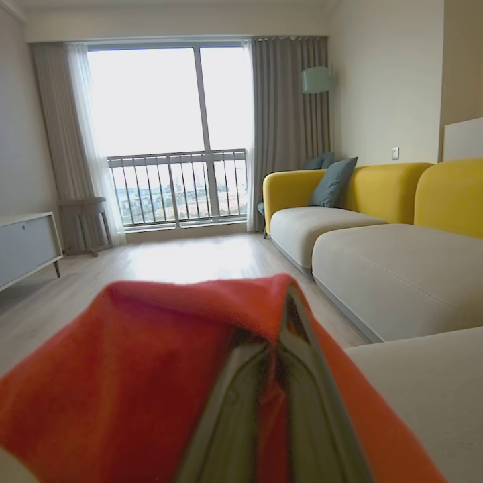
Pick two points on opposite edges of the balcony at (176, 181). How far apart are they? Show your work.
Actual span ≈ 87.4 cm
Endpoints: (175, 153), (180, 227)
Apparent span = √((180 − 175)² + (227 − 153)²) = 74 px
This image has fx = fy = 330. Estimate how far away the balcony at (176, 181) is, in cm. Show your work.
Distance = focal length × actual span / apparent span = 330 × 87.4 / 74 = 389.8 cm
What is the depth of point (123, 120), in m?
3.73
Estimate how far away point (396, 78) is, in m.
2.54
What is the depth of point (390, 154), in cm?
267.6
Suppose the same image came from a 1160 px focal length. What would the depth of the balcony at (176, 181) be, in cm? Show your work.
Distance = focal length × actual span / apparent span = 1160 × 87.4 / 74 = 1370.1 cm
